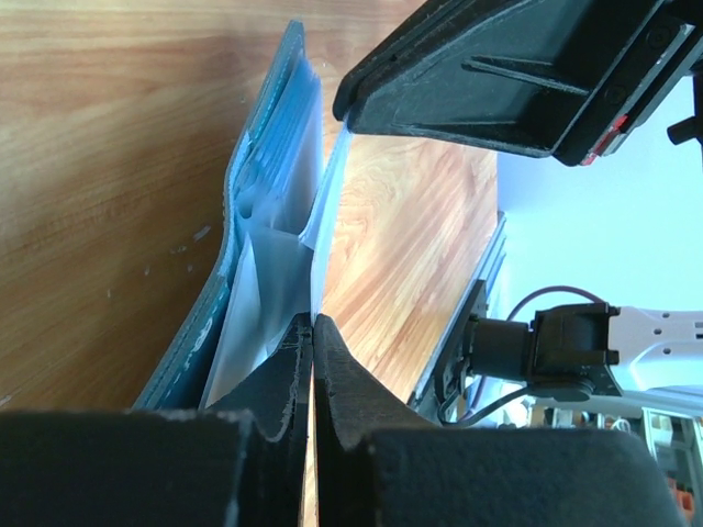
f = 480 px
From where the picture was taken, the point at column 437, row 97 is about 140 mm away.
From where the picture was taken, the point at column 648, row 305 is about 743 mm away.
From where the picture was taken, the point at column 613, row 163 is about 671 mm away.
